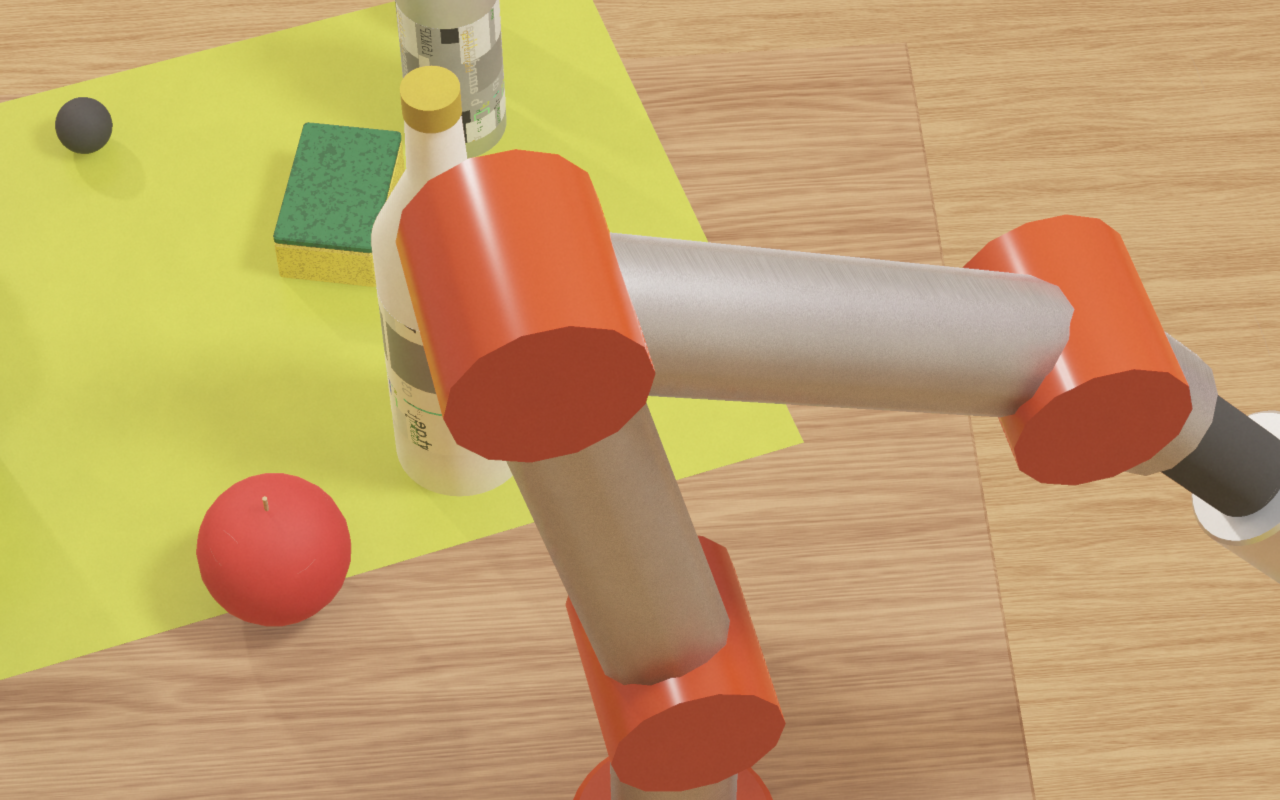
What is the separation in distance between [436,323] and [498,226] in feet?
0.144

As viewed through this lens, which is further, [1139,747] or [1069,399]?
[1139,747]

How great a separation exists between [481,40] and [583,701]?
16.23 inches

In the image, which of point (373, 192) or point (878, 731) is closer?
point (878, 731)

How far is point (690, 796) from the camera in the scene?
147.9 centimetres

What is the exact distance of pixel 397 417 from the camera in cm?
170.2

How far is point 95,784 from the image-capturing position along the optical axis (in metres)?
1.622

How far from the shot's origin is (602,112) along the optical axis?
190.4 centimetres

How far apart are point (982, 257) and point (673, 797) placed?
30.9 cm

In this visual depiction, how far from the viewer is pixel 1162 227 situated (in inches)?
118.96

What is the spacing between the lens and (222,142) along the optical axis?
1891mm

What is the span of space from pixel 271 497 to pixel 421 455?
106 mm

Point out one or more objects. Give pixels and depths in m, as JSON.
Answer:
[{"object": "ball", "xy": [83, 125], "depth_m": 1.859}]

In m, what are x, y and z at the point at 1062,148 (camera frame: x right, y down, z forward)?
(0.428, -0.255, 3.084)

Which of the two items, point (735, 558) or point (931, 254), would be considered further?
point (931, 254)

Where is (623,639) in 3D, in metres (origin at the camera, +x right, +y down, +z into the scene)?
(-0.007, 0.106, 1.355)

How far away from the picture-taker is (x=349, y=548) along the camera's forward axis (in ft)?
5.441

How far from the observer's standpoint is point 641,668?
1376 millimetres
